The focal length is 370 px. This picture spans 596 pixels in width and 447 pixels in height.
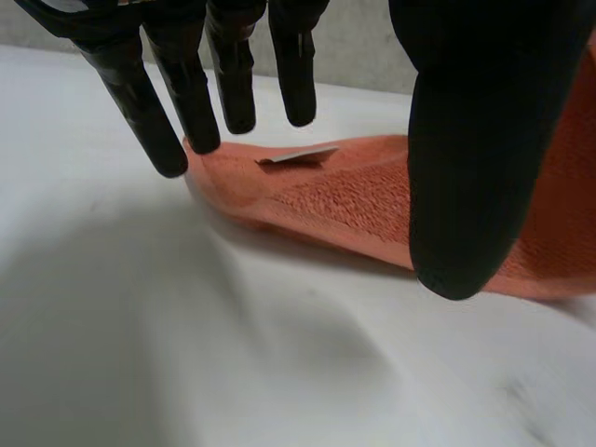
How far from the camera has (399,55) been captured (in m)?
0.81

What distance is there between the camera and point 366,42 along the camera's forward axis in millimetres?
758

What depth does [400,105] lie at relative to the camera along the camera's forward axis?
785 millimetres

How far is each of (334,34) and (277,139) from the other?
13.78 inches

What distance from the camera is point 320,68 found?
2.443 feet

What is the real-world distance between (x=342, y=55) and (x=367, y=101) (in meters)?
0.11

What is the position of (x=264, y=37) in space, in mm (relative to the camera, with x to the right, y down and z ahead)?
(-64, -346, 665)

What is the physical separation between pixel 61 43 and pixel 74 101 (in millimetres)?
187

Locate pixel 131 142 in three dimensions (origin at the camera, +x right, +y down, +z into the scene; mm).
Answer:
(-183, -92, 399)

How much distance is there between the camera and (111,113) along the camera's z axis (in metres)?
0.44

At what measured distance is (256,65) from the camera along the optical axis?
0.69 meters

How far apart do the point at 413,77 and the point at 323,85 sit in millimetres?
248

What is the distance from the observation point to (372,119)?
2.197 feet

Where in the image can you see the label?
(298, 155)

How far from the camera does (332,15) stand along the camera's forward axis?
699mm
